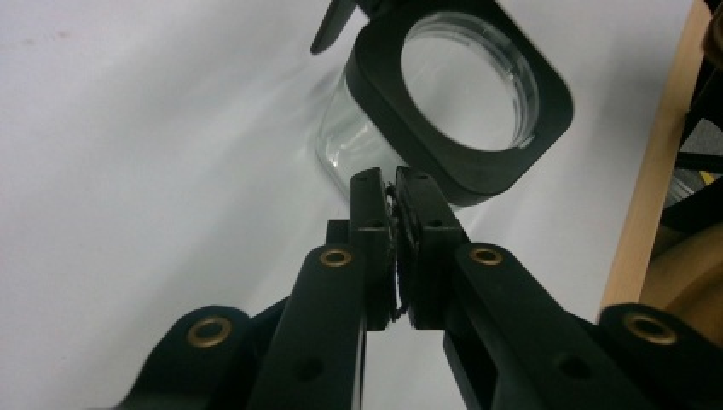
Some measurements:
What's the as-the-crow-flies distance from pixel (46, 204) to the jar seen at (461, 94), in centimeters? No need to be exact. 22
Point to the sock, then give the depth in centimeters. Not in the image.
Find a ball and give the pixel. No ball visible.
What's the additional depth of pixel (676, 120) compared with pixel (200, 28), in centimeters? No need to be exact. 10
